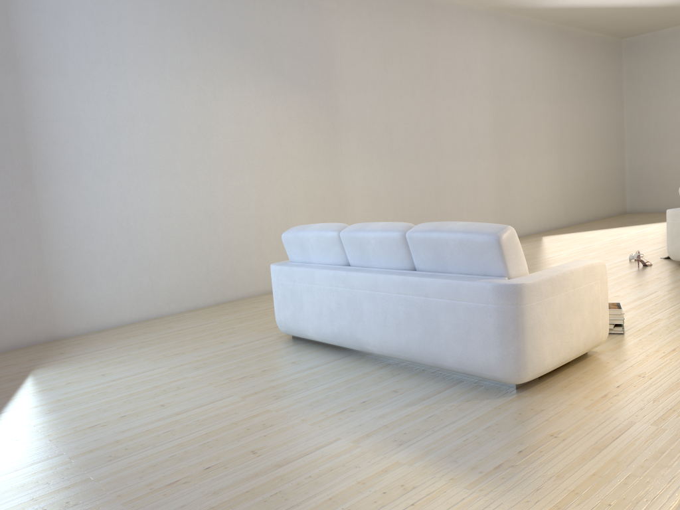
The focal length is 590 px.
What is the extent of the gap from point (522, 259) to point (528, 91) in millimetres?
7620

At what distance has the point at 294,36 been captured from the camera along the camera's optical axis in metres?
6.60

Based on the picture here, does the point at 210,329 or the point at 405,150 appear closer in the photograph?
the point at 210,329

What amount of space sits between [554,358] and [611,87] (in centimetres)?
1056

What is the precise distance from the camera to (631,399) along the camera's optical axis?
2767mm

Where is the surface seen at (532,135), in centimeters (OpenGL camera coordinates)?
(324, 201, -994)

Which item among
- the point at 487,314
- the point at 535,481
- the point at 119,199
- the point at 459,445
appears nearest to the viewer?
the point at 535,481

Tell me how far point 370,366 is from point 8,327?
10.2ft

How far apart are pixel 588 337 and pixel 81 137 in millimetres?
4330

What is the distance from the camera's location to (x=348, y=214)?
723 cm

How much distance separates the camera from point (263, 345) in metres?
4.29

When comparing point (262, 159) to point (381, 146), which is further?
point (381, 146)

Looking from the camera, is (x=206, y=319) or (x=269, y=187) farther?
(x=269, y=187)

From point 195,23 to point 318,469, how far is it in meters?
4.85

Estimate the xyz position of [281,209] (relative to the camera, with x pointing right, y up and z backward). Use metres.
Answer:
(-0.65, 0.51, -6.56)

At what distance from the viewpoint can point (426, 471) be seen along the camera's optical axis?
7.40 ft

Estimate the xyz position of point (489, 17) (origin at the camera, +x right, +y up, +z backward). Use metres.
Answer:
(2.28, 3.63, -9.01)

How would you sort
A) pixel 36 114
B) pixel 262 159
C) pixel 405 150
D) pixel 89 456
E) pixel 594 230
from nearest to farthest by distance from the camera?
pixel 89 456
pixel 36 114
pixel 262 159
pixel 405 150
pixel 594 230

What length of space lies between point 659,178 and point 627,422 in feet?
36.2

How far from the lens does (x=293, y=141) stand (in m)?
6.63

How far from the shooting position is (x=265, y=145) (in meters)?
6.39

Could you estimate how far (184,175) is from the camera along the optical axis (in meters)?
5.77

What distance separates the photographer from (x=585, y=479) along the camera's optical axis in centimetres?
210
